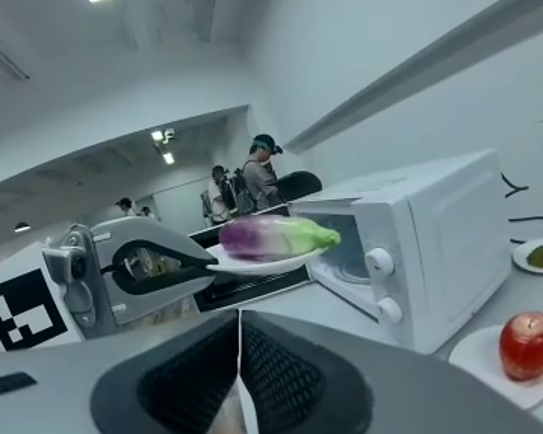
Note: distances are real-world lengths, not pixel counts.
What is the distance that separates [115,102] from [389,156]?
283.6 cm

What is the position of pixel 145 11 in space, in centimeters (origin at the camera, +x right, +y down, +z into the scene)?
(-131.3, -223.9, 169.8)

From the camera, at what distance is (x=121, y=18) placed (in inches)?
66.17

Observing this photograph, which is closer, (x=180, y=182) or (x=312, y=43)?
(x=312, y=43)

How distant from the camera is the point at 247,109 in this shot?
2760mm

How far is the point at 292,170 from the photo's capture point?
2824mm

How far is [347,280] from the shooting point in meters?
0.53

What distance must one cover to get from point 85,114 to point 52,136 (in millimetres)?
486

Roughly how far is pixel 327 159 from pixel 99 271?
227.1 centimetres

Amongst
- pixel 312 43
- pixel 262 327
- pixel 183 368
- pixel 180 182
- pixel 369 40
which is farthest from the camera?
pixel 180 182

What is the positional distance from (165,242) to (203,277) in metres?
0.05

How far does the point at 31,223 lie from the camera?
3125mm

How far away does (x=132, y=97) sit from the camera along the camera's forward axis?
2.15 m

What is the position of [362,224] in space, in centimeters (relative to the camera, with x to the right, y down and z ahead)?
(12.6, 1.1, 31.1)

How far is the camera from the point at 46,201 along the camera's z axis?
334.7cm

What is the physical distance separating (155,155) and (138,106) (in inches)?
86.33

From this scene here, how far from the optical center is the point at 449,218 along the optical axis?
27.4 centimetres

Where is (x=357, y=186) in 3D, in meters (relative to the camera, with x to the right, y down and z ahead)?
(0.187, -0.064, 0.484)

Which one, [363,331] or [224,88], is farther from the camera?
[224,88]

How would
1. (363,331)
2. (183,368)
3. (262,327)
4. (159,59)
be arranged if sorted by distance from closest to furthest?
(183,368)
(262,327)
(363,331)
(159,59)

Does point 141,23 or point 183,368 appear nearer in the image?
point 183,368

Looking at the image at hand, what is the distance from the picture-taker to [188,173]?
4504 mm

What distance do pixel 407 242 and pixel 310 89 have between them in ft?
6.35
